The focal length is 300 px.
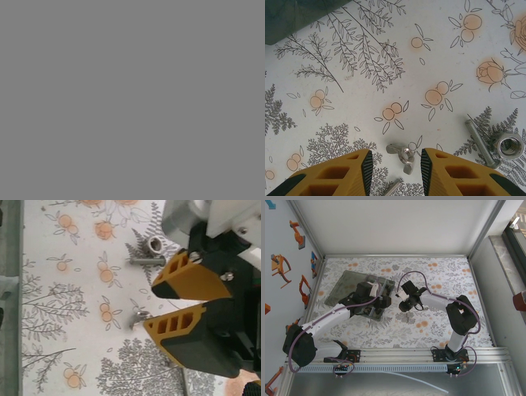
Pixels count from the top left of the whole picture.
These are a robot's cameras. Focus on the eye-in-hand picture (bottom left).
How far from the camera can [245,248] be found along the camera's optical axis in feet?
0.45

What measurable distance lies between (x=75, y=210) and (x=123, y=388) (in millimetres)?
162

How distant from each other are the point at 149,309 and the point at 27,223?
0.446 ft

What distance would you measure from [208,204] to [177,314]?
0.09m

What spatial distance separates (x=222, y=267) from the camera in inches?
6.10

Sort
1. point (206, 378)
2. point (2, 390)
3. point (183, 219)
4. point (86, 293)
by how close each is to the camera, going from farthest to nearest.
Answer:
point (206, 378) → point (86, 293) → point (2, 390) → point (183, 219)

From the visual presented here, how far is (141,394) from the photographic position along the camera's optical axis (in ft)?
0.89

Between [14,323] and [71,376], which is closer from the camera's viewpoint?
[14,323]

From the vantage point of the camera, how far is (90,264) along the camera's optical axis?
267 millimetres

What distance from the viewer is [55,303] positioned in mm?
242

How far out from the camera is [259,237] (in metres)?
0.13

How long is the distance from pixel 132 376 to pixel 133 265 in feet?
0.33

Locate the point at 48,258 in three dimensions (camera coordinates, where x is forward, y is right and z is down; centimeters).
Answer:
(24.6, -6.8, -3.3)

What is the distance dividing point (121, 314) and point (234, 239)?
15.5 cm

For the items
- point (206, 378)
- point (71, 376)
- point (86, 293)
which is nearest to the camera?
point (71, 376)

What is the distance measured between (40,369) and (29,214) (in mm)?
128

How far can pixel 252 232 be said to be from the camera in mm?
128

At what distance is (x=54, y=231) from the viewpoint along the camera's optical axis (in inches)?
9.97

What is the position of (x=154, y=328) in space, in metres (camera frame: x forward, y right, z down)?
(0.221, 0.017, 0.022)

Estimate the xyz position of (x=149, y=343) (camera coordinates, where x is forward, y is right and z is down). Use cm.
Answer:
(28.5, 1.7, 4.1)

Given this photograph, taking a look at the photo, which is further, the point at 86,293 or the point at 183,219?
the point at 86,293

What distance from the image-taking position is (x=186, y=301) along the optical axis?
32.0 centimetres
